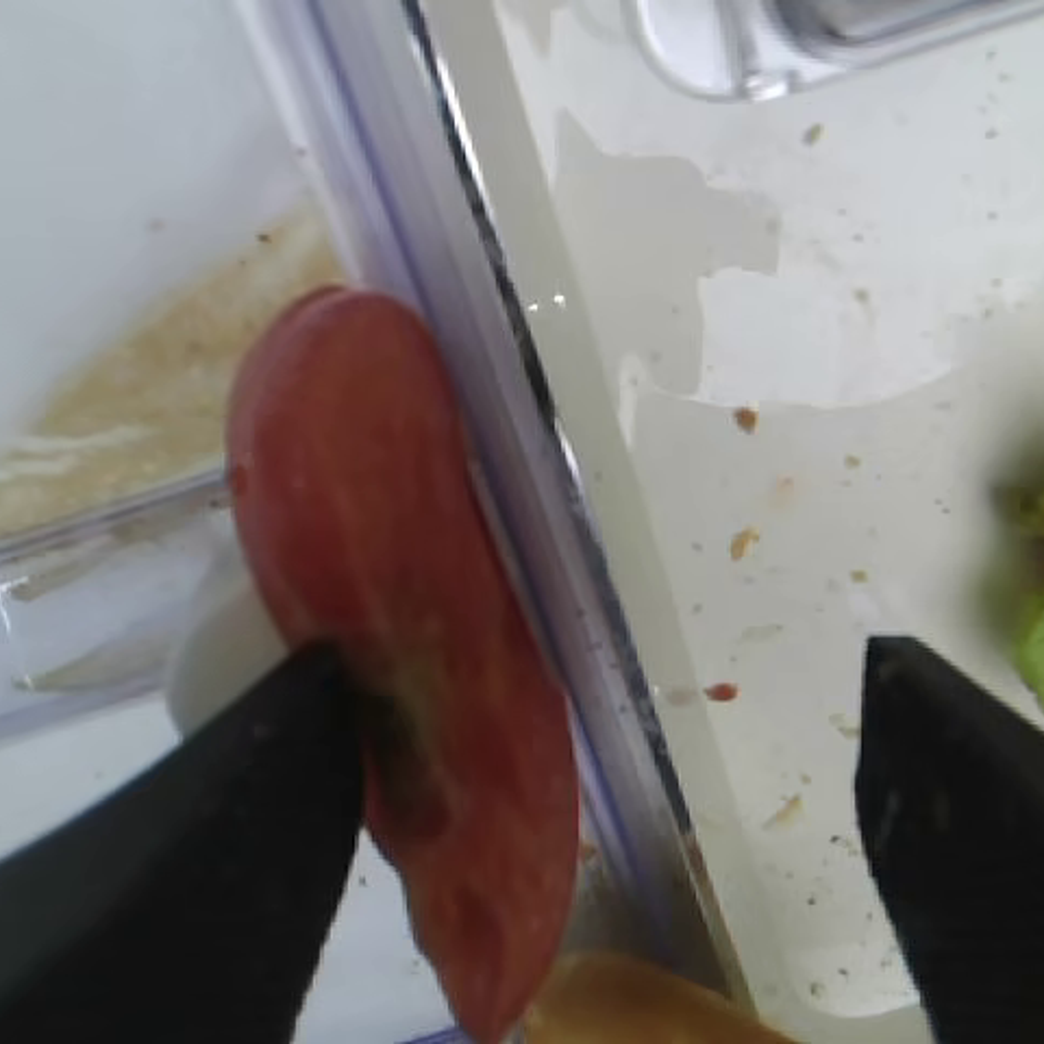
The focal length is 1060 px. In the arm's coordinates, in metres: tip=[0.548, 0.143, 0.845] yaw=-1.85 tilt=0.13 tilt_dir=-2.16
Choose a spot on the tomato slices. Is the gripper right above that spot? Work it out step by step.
Tomato slices: pixel (416, 721)
Going straight down, the gripper lands at: (562, 495)
Offset right in the picture ≈ -0.022 m
Offset up in the picture ≈ 0.000 m
Picture right, in the arm's axes = (cos(yaw), sin(yaw)) = (cos(-1.85), sin(-1.85)) = (-0.276, -0.961)
Picture up, in the arm's axes = (-sin(yaw), cos(yaw)) = (0.961, -0.276)
Move = offset right × picture right + offset up × picture up = -0.022 × (-0.276, -0.961) + 0.000 × (0.961, -0.276) = (0.006, 0.021) m
Target = tip + move = (0.548, 0.143) + (0.006, 0.021) = (0.554, 0.164) m
Length of the move = √(0.006² + 0.021²) = 0.022 m
Lined up (within 0.02 m)? 0.022 ≥ 0.02, so no
